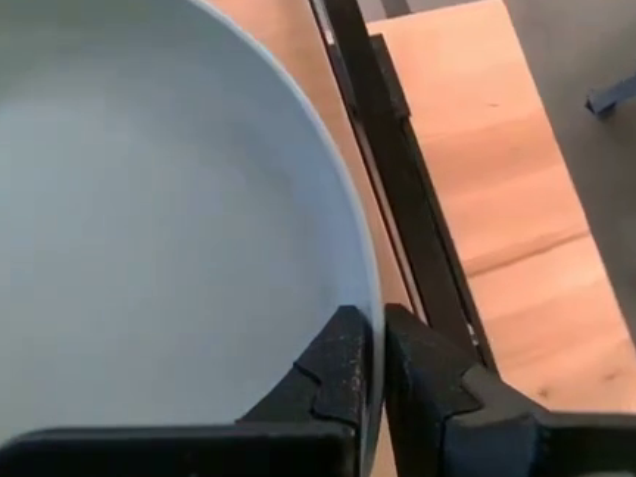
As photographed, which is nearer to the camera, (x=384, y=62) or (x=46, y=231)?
(x=46, y=231)

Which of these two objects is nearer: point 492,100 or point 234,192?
point 234,192

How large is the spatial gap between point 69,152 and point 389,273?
220 millimetres

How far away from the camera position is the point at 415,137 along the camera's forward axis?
0.344m

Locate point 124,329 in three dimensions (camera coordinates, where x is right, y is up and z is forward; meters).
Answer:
(-0.059, -0.027, 0.145)

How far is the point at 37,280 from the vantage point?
14.6 cm

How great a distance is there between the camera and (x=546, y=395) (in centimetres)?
31.8

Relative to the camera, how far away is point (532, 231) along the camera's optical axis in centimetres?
34.5

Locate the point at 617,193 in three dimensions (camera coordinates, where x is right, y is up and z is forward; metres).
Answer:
(0.857, 0.128, 1.348)

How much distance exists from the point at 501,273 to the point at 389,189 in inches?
4.00

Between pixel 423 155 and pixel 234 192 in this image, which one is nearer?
pixel 234 192

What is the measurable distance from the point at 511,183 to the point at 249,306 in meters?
0.276

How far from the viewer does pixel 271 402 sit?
0.063 m

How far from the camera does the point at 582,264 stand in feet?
1.135

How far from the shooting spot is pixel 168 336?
142 mm

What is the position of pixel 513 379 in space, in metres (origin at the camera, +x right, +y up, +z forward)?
(0.131, -0.095, 0.317)

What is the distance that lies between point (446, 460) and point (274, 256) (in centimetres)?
7.9

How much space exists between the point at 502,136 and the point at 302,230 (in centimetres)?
27.9

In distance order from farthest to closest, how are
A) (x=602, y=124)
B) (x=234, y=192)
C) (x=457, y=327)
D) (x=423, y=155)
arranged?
(x=602, y=124) → (x=423, y=155) → (x=457, y=327) → (x=234, y=192)

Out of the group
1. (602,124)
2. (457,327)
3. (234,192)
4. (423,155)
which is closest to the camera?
(234,192)

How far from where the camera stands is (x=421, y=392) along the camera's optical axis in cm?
6.9

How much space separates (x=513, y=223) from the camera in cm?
34.4

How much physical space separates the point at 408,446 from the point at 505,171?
1.021 ft
